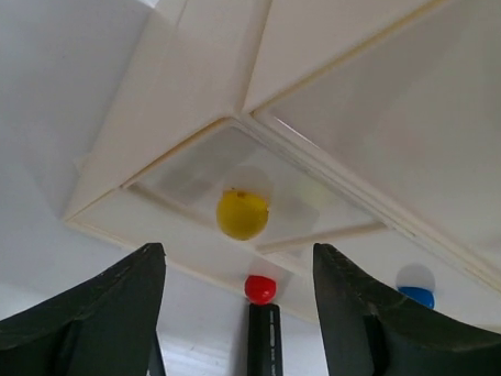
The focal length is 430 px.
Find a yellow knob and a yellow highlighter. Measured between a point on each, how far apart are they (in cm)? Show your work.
Yellow knob: at (243, 210), depth ≈ 15.3 cm
Yellow highlighter: at (265, 364), depth ≈ 27.4 cm
Difference across the image ≈ 10.0 cm
Depth difference = 27.4 - 15.3 = 12.1 cm
Total distance = sqrt(difference across the image^2 + depth difference^2) = sqrt(10.0^2 + 12.1^2) = 15.7 cm
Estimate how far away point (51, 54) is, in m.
0.248
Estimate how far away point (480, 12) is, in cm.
7.1
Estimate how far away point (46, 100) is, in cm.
24.1
